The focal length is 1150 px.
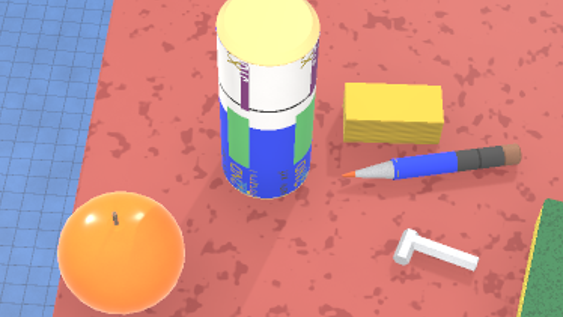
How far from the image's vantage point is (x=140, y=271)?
61.0 cm

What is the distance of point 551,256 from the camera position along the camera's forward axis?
25.44 inches

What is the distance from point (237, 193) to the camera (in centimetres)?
70.0

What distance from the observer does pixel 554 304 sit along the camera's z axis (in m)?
0.629

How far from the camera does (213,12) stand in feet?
2.556

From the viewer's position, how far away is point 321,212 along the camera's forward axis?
69.3cm

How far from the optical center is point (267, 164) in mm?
662

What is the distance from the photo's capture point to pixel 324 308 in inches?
25.85

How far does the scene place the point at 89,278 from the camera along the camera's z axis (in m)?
0.611
